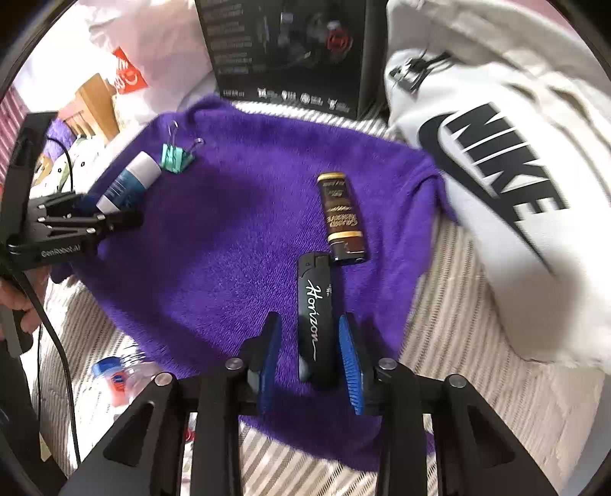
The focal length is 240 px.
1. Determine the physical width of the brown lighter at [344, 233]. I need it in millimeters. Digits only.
23
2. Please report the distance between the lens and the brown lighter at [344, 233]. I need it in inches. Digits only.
6.1
